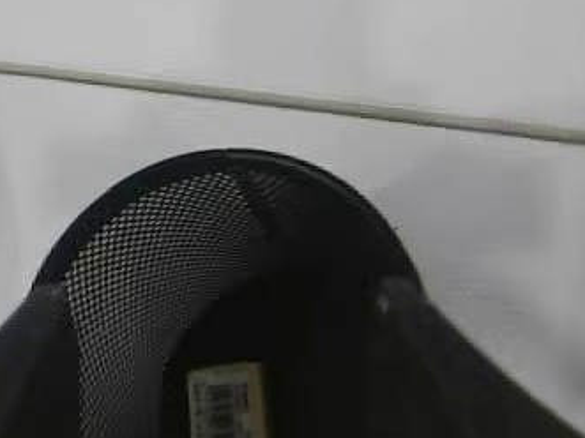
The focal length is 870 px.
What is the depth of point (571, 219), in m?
0.26
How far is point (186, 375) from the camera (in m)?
0.26
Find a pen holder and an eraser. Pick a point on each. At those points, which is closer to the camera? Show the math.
Pen holder: pixel (184, 246), depth: about 22.1 cm
Eraser: pixel (230, 422), depth: about 24.9 cm
Depths: 22.1 < 24.9
Closer to the camera: pen holder
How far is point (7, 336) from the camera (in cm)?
9.9
